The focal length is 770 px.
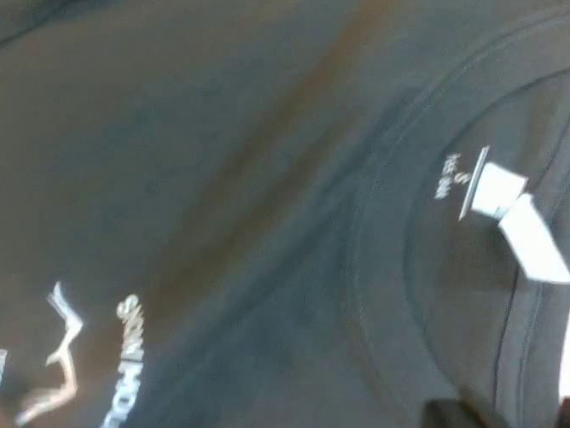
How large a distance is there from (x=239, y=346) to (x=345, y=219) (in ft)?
0.217

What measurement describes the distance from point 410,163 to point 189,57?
99mm

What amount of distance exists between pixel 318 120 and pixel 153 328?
107mm

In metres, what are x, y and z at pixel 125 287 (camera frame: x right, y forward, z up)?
(-0.064, 0.305, -0.029)

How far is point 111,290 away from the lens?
30.5 cm

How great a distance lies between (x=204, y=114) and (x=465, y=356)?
14.1 centimetres

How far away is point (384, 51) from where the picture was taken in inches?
12.72

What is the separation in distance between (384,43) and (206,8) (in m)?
0.074

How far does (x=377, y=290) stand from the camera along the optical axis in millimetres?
311

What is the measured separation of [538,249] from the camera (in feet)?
1.023

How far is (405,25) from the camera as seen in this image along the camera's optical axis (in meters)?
0.325

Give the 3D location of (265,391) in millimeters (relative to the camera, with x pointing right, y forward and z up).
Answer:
(-8, 303, -70)

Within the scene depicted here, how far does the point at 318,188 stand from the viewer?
0.314m

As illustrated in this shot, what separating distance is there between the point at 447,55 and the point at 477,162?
4.5 centimetres

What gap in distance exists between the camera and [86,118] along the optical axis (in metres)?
0.312

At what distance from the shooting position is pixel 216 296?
306 millimetres

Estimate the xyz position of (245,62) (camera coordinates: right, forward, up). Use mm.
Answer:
(-16, 320, 62)

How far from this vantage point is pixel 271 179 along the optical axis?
31.4 centimetres
